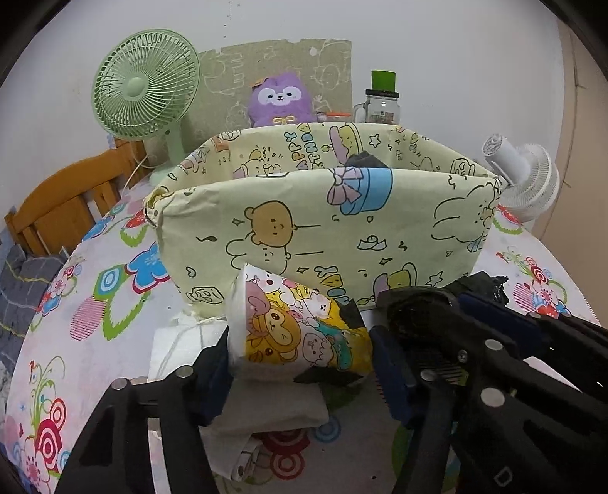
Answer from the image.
Query: From where this photo was taken, how far away is pixel (170, 245)?
Result: 9.8 cm
Query: Can you tell how far pixel (193, 332) is from the camera?
Result: 10.6 cm
Query: Please report the distance between the lens and pixel (151, 391).
Result: 5.9 cm
Query: Out of pixel (261, 94) and pixel (320, 222), which is closer in?
Result: pixel (320, 222)
Query: is the camera less than 7.2 cm away from pixel (201, 168)
Return a boolean.
Result: false
